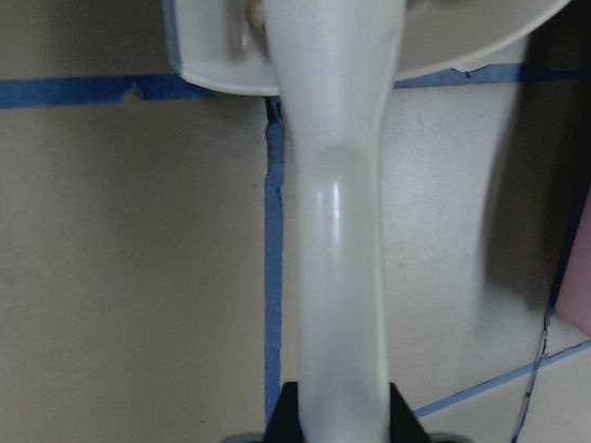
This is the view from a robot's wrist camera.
* **the spot at pixel column 368, row 253 depth (from camera) (inches):** 5.4
* **more remote of the spot at pixel column 445, row 162 and the spot at pixel column 121, row 340:** spot at pixel column 445, row 162
* **depth offset the spot at pixel column 560, row 174 relative to the spot at pixel column 144, row 220 (inches):** 4.5
